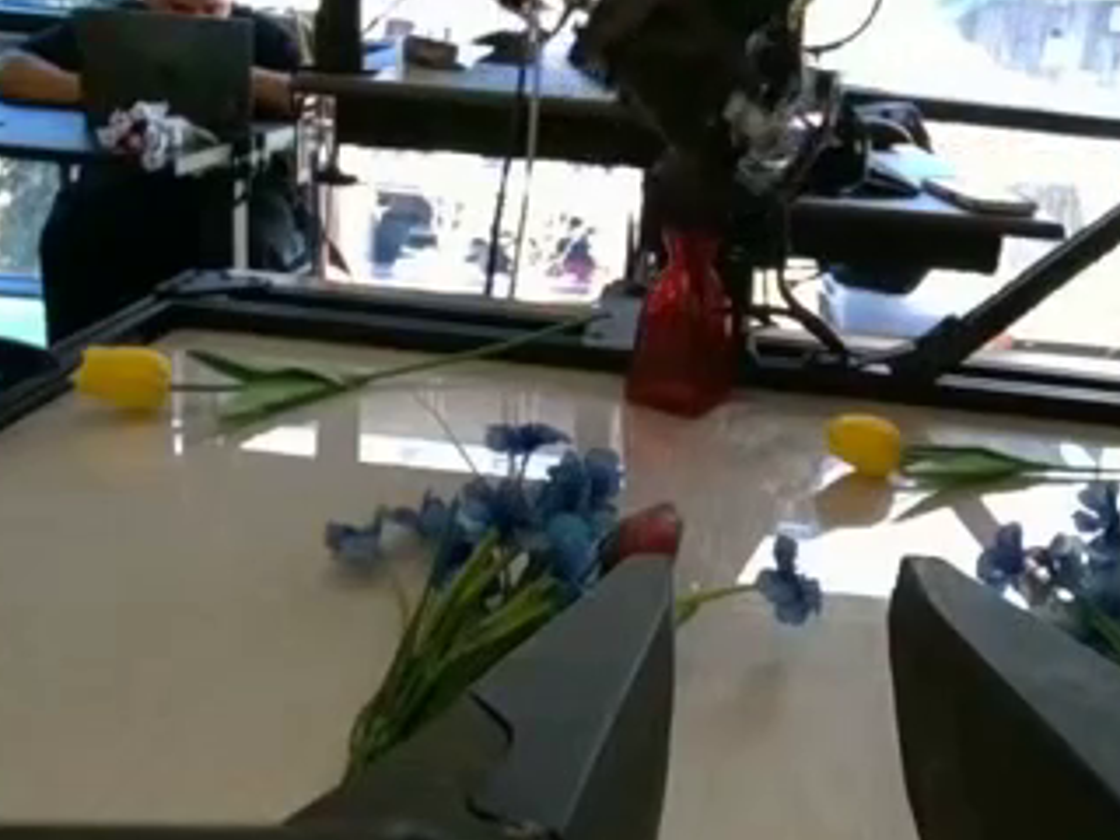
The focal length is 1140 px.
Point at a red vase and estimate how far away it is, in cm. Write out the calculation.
Pixel: (687, 344)
Opposite edges: (642, 311), (734, 333)
Apparent size = √((734 - 642)² + (333 - 311)²) = 95 px
Physical size ≈ 6.0 cm
Depth = focal length · physical size / apparent size = 1140 · 6.0 / 95 = 72.0 cm
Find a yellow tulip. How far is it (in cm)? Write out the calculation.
Pixel: (127, 372)
Opposite edges: (75, 379), (169, 379)
Apparent size = 169 - 75 = 94 px
Physical size ≈ 5.0 cm
Depth = focal length · physical size / apparent size = 1140 · 5.0 / 94 = 60.6 cm
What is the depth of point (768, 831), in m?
0.350
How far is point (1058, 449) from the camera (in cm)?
70.7
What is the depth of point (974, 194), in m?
1.244
